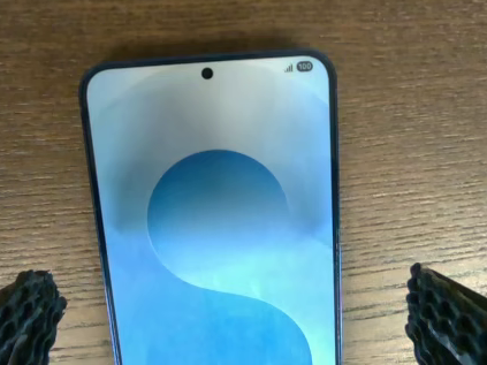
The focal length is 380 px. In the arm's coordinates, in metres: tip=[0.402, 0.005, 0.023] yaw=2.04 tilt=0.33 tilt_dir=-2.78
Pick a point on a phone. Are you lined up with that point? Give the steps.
Phone: pixel (208, 127)
Where the gripper would land: (230, 254)
Error right in the picture ≈ -0.007 m
Error up in the picture ≈ 0.041 m
Picture right, in the arm's axes = (cos(yaw), sin(yaw)) = (cos(2.04), sin(2.04)) = (-0.452, 0.892)
Picture up, in the arm's axes = (-sin(yaw), cos(yaw)) = (-0.892, -0.452)
Move = error right × picture right + error up × picture up = -0.007 × (-0.452, 0.892) + 0.041 × (-0.892, -0.452) = (-0.033, -0.025) m
Target = tip + move = (0.402, 0.005) + (-0.033, -0.025) = (0.369, -0.020) m
Length of the move = √((-0.033)² + (-0.025)²) = 0.041 m
Lined up (within 0.02 m)? 0.041 ≥ 0.02, so no
